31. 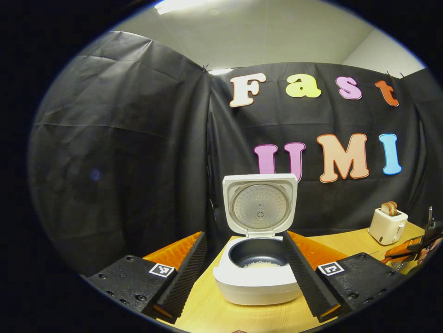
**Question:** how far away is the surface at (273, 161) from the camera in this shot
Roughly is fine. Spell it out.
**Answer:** eight hundred fifty-seven millimetres

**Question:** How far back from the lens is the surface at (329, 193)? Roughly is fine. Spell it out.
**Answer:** six hundred seventy-nine millimetres

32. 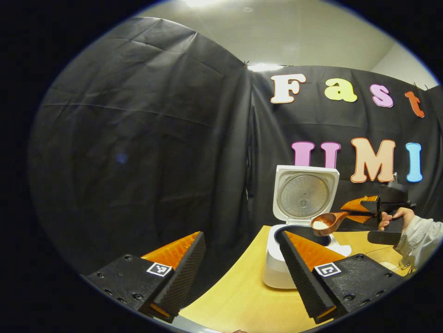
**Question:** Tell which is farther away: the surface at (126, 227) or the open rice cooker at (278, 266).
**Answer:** the surface at (126, 227)

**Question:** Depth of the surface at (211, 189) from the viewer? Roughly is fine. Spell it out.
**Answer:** seven hundred eighty-seven millimetres

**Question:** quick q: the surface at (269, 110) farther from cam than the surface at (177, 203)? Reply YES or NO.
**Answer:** YES

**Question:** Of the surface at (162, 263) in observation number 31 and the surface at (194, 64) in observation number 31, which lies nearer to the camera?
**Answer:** the surface at (162, 263) in observation number 31

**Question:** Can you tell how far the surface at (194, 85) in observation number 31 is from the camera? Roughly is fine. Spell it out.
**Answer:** nine hundred twenty-two millimetres

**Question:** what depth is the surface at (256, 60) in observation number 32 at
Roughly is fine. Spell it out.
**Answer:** one thousand thirty-one millimetres

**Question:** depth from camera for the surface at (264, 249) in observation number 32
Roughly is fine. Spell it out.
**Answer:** five hundred forty-three millimetres

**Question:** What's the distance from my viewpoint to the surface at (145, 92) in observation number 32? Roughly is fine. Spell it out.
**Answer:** four hundred fifty millimetres

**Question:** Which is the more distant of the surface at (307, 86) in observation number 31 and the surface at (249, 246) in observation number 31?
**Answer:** the surface at (307, 86) in observation number 31

